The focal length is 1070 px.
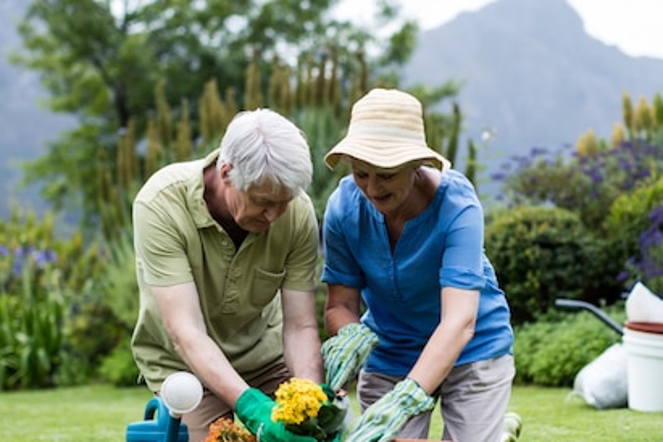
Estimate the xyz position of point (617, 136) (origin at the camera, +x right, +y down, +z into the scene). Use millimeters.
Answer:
(3021, -897, 11274)

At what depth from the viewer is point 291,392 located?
295 cm

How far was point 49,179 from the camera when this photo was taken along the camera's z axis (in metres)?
24.1

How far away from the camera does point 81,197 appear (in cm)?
2320

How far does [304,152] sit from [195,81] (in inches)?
765

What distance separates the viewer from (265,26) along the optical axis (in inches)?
913

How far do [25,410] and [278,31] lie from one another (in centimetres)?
1706

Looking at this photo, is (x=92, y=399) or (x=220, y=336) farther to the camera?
(x=92, y=399)

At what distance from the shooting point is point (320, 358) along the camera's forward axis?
3.46 meters

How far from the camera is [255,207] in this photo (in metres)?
3.18

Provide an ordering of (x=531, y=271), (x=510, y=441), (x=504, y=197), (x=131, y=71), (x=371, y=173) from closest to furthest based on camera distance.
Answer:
(x=371, y=173), (x=510, y=441), (x=531, y=271), (x=504, y=197), (x=131, y=71)

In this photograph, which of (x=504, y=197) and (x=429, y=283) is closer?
(x=429, y=283)

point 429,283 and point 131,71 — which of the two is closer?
point 429,283

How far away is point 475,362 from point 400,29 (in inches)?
836

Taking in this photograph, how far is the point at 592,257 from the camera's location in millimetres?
8050

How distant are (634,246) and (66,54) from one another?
55.4 feet

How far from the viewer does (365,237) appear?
11.6ft

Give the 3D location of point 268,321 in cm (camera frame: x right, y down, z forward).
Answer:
(-22, 36, 382)

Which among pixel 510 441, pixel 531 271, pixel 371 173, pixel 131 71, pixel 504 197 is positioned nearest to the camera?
pixel 371 173

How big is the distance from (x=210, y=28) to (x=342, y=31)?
10.7 feet

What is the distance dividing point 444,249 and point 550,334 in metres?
4.20

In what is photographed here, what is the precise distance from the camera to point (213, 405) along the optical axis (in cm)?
368

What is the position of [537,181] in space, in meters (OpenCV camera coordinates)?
(1.84, -0.35, 9.53)
